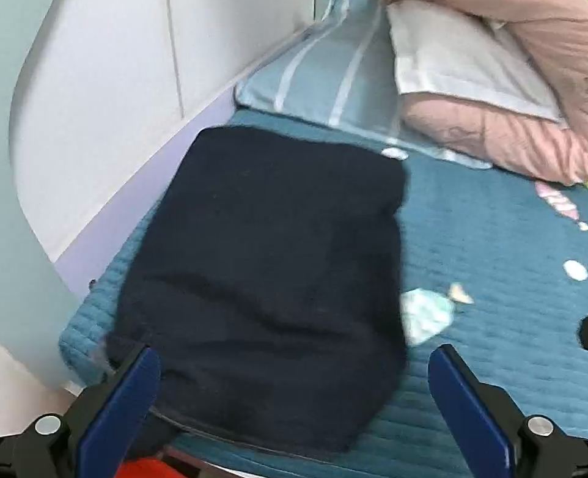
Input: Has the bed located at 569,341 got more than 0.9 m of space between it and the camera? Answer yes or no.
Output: No.
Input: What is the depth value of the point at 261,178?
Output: 0.354 m.
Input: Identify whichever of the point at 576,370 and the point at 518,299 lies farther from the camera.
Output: The point at 518,299.
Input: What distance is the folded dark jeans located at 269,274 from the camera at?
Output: 0.305 m.
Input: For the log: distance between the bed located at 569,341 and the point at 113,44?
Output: 0.672 m.
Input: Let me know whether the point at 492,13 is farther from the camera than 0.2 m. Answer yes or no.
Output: Yes.
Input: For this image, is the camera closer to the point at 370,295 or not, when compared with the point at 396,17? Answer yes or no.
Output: Yes.
